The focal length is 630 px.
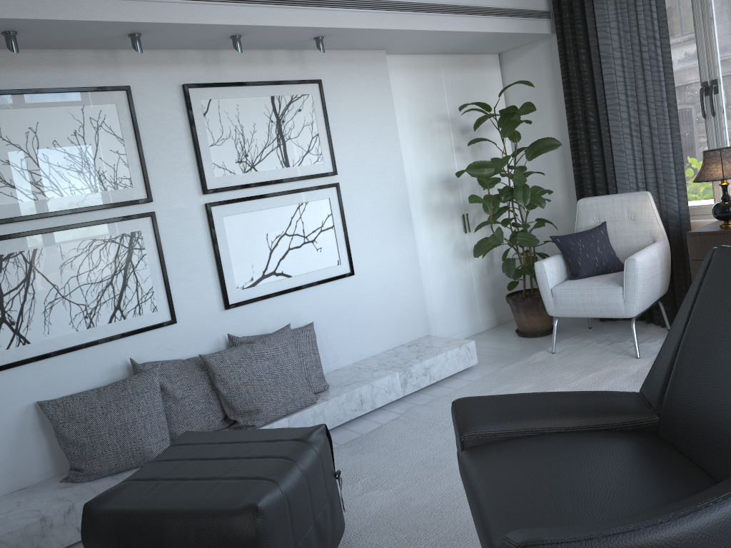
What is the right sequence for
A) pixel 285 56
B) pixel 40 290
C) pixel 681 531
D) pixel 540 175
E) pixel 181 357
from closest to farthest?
pixel 681 531, pixel 40 290, pixel 181 357, pixel 285 56, pixel 540 175

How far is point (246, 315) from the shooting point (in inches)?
124

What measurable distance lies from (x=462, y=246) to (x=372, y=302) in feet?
3.03

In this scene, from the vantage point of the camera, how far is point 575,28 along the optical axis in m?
3.88

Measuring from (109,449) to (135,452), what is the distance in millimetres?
100

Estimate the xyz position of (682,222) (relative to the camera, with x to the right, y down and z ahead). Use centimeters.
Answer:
(180, -15, 360)

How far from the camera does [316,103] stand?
3.42m

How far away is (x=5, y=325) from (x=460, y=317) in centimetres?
268

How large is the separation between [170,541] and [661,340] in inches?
112

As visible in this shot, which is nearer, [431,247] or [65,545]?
[65,545]

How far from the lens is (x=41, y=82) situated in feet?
8.56

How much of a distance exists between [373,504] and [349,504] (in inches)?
3.6

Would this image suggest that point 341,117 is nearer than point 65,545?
No

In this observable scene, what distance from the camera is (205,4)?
2644 mm

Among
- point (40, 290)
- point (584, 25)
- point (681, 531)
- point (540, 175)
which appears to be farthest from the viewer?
point (540, 175)

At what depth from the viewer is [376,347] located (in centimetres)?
365

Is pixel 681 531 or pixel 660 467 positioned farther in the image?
pixel 660 467

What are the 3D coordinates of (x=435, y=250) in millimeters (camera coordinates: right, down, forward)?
(455, 9, 4096)

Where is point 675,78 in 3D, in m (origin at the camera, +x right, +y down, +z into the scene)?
(1.78, -0.98, 3.63)

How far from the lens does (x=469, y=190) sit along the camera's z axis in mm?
4304

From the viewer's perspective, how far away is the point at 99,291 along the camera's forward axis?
2.71 metres

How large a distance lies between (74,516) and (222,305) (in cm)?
110

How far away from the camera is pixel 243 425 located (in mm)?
2742
